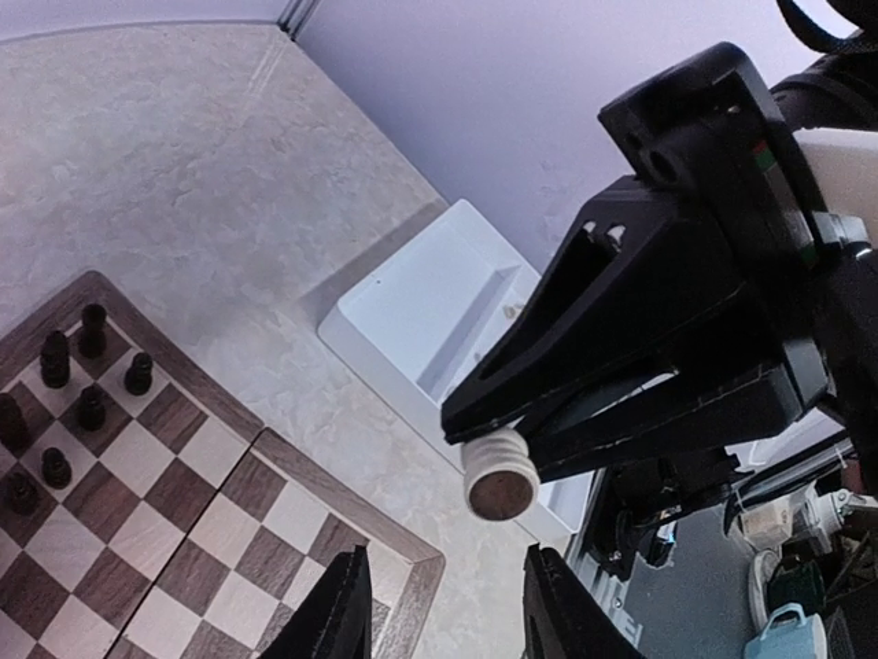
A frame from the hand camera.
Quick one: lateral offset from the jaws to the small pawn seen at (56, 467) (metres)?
left: 0.167 metres
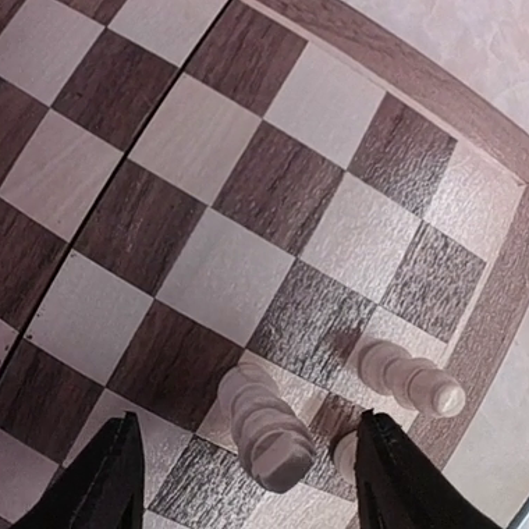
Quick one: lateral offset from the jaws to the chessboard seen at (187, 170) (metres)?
left: 0.017 metres
